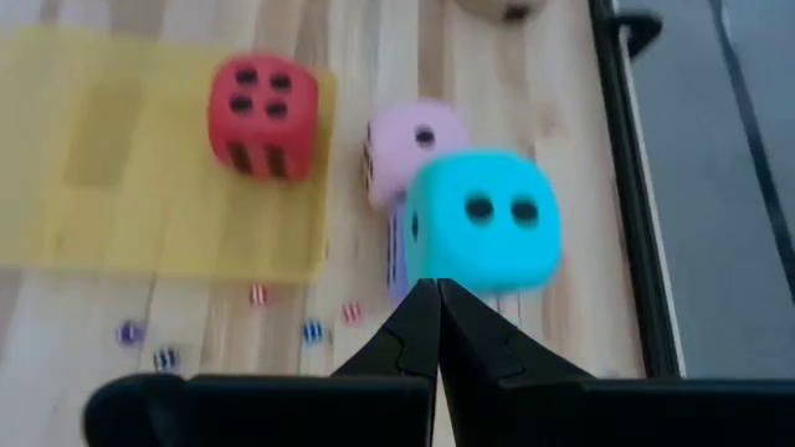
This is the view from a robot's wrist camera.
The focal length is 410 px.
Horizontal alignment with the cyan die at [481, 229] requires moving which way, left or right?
right
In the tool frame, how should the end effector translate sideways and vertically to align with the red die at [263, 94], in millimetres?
114 to the left, 40 up
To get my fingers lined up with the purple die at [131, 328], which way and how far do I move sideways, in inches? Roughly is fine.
9 to the left
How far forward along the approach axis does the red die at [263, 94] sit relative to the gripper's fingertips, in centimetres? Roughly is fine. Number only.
22
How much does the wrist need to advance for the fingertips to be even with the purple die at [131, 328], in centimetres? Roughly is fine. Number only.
17
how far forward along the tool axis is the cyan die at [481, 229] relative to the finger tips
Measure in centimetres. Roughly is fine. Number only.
11
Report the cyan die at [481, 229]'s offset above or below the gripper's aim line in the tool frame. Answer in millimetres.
24 down
